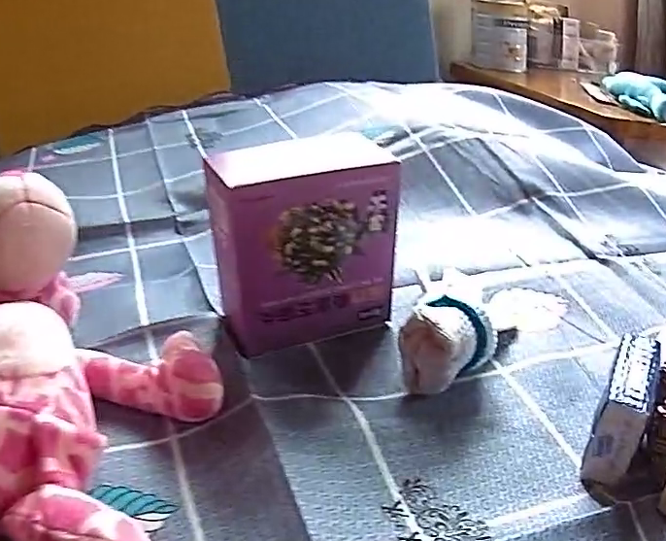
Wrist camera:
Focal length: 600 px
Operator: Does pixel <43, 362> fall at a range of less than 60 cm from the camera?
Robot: Yes.
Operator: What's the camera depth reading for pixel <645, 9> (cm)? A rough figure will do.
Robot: 144 cm.
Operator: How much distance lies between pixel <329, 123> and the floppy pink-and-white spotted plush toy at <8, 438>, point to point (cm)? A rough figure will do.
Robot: 57 cm.
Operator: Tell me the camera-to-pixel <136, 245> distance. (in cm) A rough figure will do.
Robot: 55 cm.
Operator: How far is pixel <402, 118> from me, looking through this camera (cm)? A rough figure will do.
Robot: 68 cm.
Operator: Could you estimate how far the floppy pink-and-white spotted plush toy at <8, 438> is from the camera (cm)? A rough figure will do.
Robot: 22 cm.
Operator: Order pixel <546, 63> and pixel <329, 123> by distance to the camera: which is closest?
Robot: Pixel <329, 123>.
